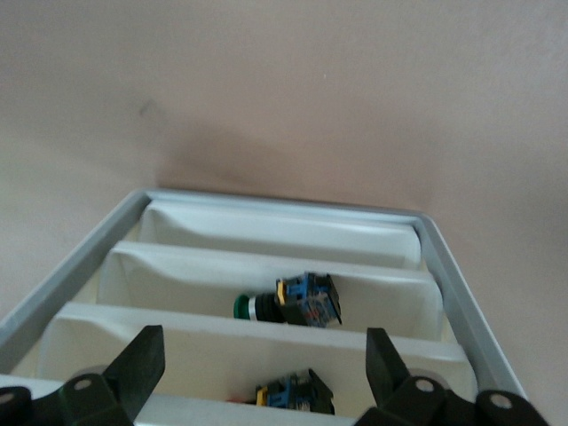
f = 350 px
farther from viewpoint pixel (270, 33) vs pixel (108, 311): pixel (270, 33)
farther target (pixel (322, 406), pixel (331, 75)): pixel (331, 75)
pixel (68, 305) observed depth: 0.21 metres
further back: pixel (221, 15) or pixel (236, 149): pixel (236, 149)
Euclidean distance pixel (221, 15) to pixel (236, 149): 0.11 metres
